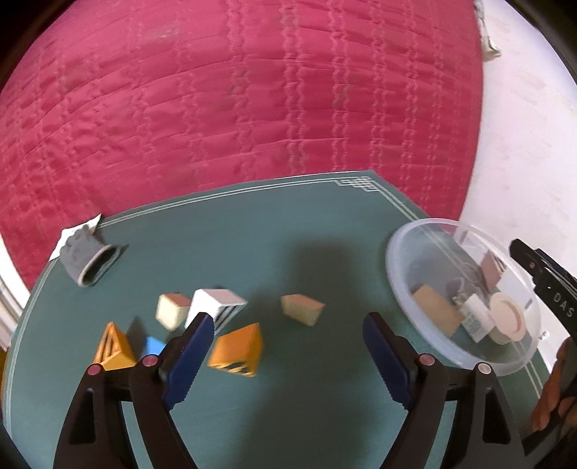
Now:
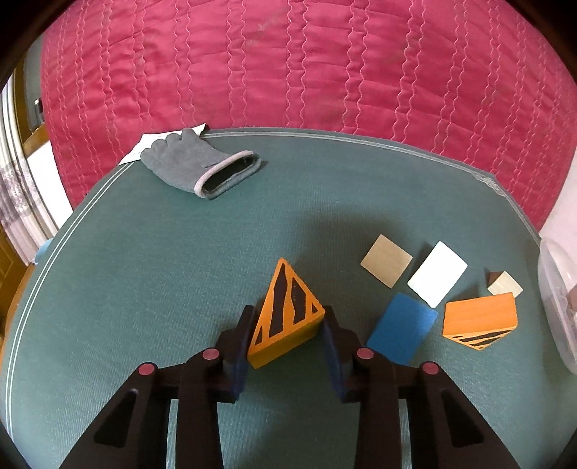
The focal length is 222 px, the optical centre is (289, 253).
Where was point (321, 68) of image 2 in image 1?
[166, 142]
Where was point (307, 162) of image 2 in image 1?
[153, 237]
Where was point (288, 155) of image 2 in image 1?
[144, 234]
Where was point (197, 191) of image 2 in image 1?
[80, 284]
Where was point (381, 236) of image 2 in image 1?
[161, 296]
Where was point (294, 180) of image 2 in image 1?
[139, 258]
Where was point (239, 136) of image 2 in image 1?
[120, 222]
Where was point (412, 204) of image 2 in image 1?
[224, 249]
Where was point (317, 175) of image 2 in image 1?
[155, 248]
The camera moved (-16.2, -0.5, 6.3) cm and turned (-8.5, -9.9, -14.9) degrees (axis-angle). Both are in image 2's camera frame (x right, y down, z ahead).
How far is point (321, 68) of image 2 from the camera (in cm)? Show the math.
Same point in image 1: (166, 142)
Lens distortion: too large to triangulate
Estimated depth ≈ 26.9 cm
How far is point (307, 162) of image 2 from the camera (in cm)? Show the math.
Same point in image 1: (153, 237)
Lens distortion: too large to triangulate
Estimated depth ≈ 25.9 cm
